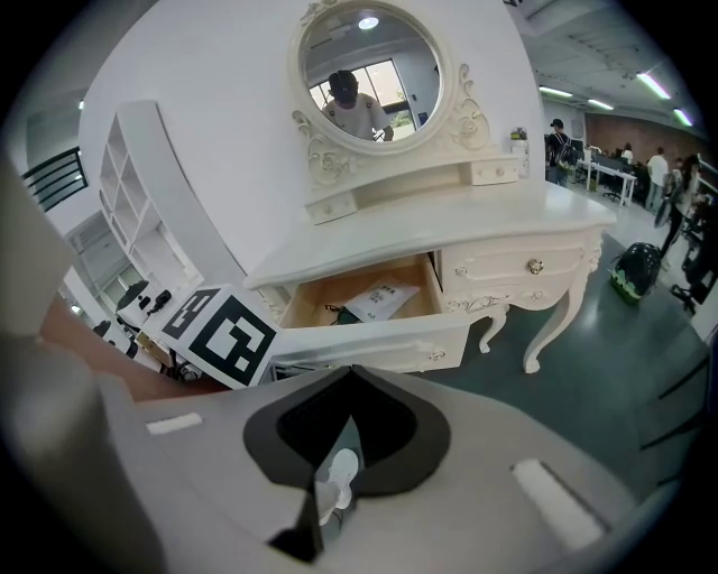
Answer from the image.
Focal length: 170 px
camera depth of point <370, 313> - 349 millimetres
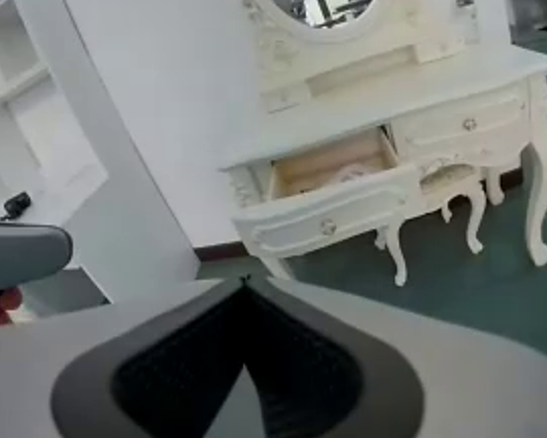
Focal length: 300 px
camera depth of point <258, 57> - 988 millimetres
